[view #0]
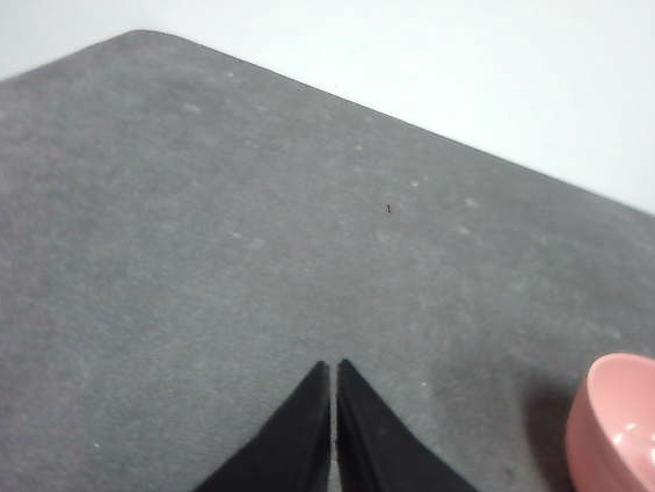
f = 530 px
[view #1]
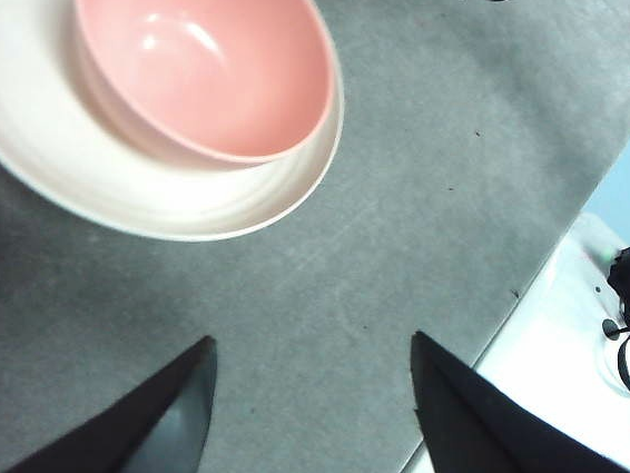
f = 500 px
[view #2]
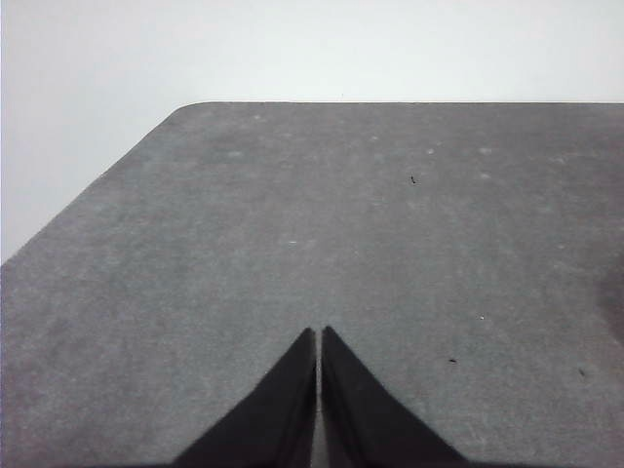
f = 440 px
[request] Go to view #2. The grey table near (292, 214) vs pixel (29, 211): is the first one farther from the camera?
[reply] No
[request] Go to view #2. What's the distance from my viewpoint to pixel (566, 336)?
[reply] It's about 28.0 cm away.
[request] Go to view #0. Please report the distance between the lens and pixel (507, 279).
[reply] About 44.7 cm.
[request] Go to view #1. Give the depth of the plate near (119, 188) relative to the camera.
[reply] About 29.8 cm.
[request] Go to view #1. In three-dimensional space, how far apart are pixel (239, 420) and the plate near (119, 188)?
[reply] About 15.8 cm, straight-line.
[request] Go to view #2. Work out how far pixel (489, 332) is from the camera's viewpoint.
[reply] Pixel (489, 332) sits about 28.3 cm away.
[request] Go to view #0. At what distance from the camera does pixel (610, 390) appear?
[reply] It's about 29.5 cm away.
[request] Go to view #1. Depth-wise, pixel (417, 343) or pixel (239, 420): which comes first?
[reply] Looks like pixel (417, 343).
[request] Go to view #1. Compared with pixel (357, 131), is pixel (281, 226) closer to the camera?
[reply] Yes
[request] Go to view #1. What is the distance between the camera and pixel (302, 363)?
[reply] That's 34.3 cm.
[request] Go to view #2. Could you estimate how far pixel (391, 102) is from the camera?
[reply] Roughly 69.6 cm.
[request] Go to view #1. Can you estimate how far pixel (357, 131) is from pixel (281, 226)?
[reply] roughly 12.2 cm
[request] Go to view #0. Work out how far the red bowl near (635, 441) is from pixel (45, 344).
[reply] The distance is about 32.2 cm.
